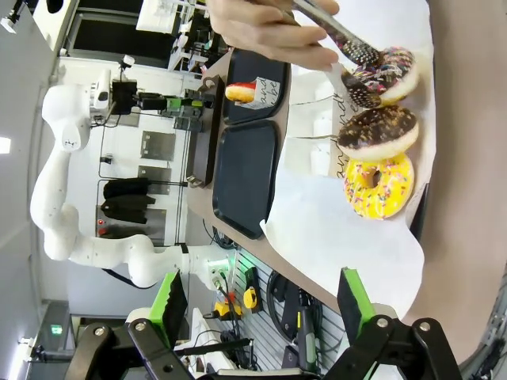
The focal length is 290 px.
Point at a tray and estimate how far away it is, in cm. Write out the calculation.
Location: (243, 186)
Endpoints: (239, 231), (250, 123)
Size in the image = sqrt((250 - 239)^2 + (231 - 123)^2) = 109 px
Real size ≈ 27.0 cm
Depth = focal length * real size / size in the image = 290 * 27.0 / 109 = 71.8 cm
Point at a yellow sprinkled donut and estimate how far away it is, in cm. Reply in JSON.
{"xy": [379, 201], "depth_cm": 30.0}
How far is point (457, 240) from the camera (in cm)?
23.9
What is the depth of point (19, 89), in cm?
211.4
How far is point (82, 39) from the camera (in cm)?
297.4
